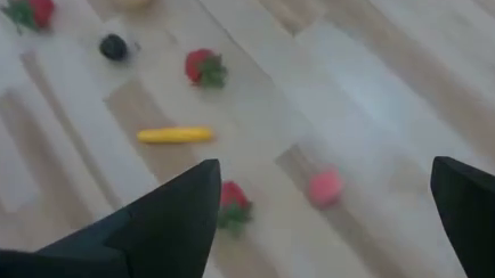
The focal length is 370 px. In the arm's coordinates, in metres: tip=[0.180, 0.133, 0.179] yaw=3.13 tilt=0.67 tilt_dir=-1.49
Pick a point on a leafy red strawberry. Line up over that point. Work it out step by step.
Leafy red strawberry: pixel (205, 71)
Going straight down, the gripper lands at: (324, 205)
Offset right in the image ≈ -0.100 m
Offset up in the image ≈ 0.113 m
Image right, in the arm's axes = (cos(yaw), sin(yaw)) = (cos(3.13), sin(3.13)) = (-1.000, 0.012)
Image up, in the arm's axes = (-sin(yaw), cos(yaw)) = (-0.012, -1.000)
Move = offset right × image right + offset up × image up = -0.100 × (-1.000, 0.012) + 0.113 × (-0.012, -1.000) = (0.099, -0.114) m
Target = tip + move = (0.180, 0.133) + (0.099, -0.114) = (0.279, 0.019) m
Distance to move = √(0.099² + (-0.114)²) = 0.151 m
Already lined up (within 0.02 m)? 0.151 ≥ 0.02, so no
